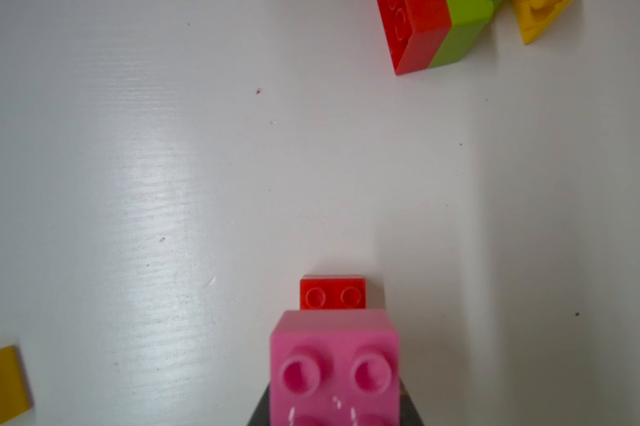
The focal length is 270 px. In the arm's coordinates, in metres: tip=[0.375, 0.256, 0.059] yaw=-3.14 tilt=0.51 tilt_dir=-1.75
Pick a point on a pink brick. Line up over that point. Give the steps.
Pink brick: pixel (333, 388)
Going straight down, the gripper lands at: (332, 396)
Gap right in the image ≈ -0.002 m
Gap up in the image ≈ 0.013 m
Image right, in the arm's axes = (cos(yaw), sin(yaw)) = (cos(-3.14), sin(-3.14)) = (-1.000, -0.002)
Image up, in the arm's axes = (-sin(yaw), cos(yaw)) = (0.002, -1.000)
Move = gap right * image right + gap up * image up = -0.002 * (-1.000, -0.002) + 0.013 * (0.002, -1.000) = (0.002, -0.013) m
Goal = tip + move = (0.375, 0.256) + (0.002, -0.013) = (0.377, 0.243) m
Distance to move = sqrt(0.002^2 + (-0.013)^2) = 0.013 m
Lined up to begin with (within 0.02 m)? 0.013 < 0.02, so yes
